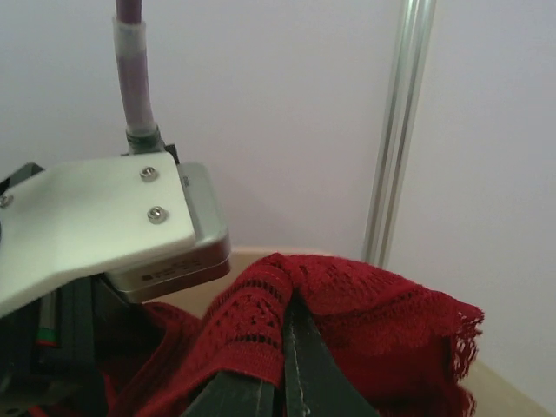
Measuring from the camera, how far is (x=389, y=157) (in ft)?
1.585

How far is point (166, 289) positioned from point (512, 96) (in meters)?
0.385

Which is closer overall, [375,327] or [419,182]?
[375,327]

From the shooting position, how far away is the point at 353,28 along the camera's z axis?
40.9 cm

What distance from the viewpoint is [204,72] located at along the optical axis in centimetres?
35.3

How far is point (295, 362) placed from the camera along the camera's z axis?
0.064m

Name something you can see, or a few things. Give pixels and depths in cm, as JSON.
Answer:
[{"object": "bra", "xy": [382, 321], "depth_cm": 9.8}]

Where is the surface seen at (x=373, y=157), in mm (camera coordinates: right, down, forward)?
(138, -71, 490)

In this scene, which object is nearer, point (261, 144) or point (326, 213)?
point (261, 144)

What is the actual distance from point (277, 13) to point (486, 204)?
0.314 meters

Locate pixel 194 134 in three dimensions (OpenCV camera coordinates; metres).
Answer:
(-0.091, -0.079, 0.369)

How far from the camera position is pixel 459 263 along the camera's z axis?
0.421 m

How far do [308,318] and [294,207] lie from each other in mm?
378

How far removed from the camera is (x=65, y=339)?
11.0 centimetres

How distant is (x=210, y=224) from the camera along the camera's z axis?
10.9cm

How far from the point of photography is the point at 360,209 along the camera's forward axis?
1.678 feet

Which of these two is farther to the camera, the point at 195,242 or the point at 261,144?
the point at 261,144

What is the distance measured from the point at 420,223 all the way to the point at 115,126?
39.6 cm
